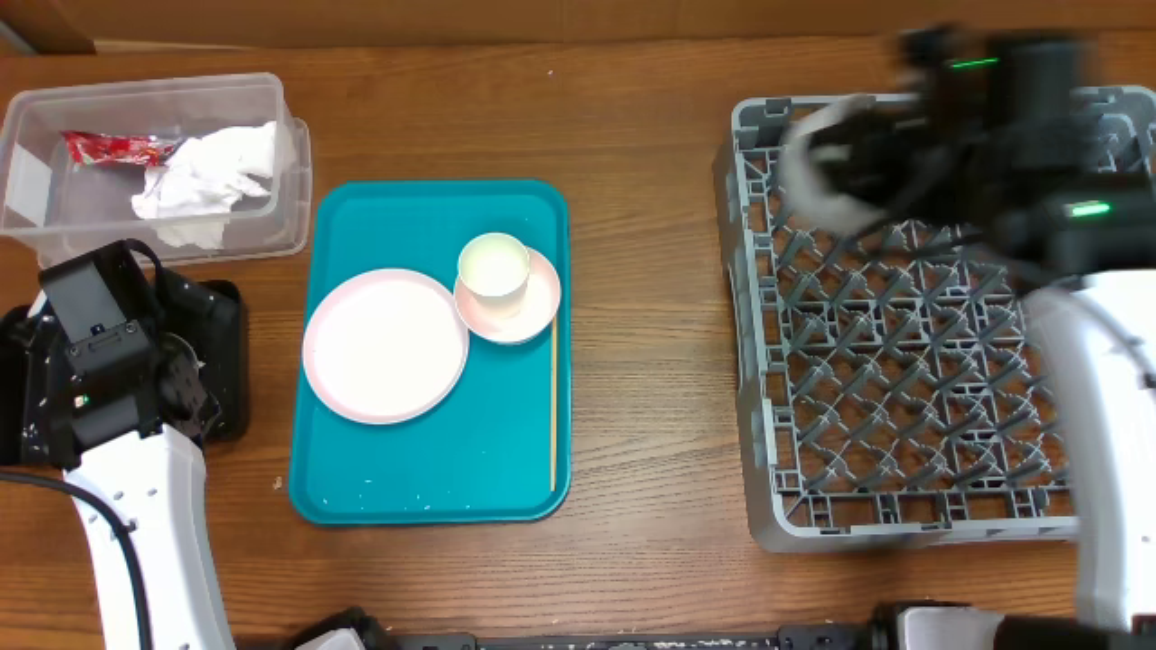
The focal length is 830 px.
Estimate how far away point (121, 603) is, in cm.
42.5
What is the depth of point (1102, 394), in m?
0.415
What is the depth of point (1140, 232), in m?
0.430
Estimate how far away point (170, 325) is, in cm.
66.2
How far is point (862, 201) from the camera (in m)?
0.581
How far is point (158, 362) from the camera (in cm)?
51.5
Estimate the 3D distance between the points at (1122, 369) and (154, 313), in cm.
58.9
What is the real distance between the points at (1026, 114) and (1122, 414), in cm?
18.0
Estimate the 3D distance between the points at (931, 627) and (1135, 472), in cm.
27.6
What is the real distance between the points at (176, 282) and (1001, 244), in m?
0.612
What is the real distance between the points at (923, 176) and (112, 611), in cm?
54.8
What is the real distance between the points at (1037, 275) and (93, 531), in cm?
53.3
